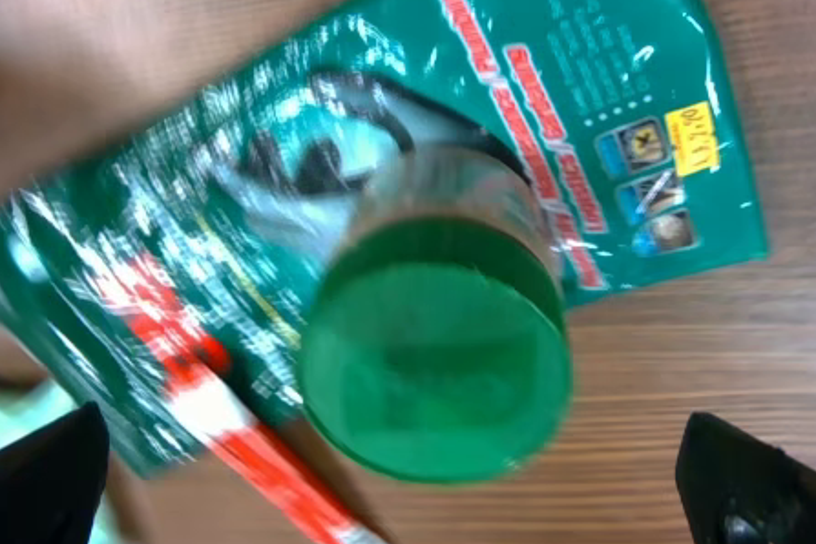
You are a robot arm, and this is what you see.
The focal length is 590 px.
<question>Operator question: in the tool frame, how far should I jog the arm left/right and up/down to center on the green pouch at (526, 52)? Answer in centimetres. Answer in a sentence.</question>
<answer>The in-plane displacement from the gripper axis to the green pouch at (526, 52) amounts to 3.9 centimetres to the right and 4.5 centimetres up.</answer>
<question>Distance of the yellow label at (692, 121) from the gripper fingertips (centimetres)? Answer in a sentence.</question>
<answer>The yellow label at (692, 121) sits 13.9 centimetres from the gripper's fingertips.</answer>
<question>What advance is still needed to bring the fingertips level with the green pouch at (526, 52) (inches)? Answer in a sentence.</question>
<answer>Along where the gripper points, the separation between its tips and the green pouch at (526, 52) is 4.3 inches.</answer>
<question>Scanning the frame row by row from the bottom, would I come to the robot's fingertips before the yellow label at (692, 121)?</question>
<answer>Yes.</answer>
